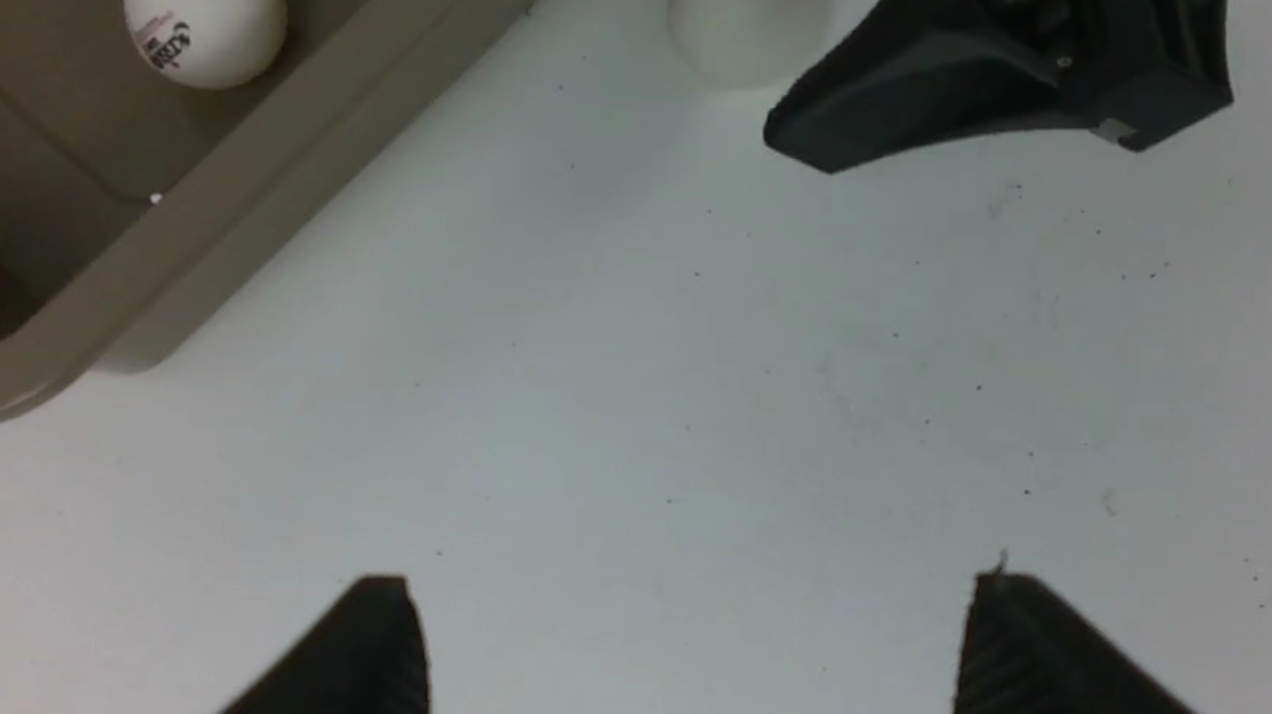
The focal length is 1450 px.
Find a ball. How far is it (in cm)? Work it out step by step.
Position in the image: (206, 5)
Opposite edges: (126, 11), (286, 11)
Size in pixels = 286 − 126 = 160 px
Real size ≈ 4.0 cm
Depth = focal length × real size ÷ size in pixels = 1450 × 4.0 ÷ 160 = 36.2 cm
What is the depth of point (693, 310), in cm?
38.0
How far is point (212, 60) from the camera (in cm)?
38.0
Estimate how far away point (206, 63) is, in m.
0.38
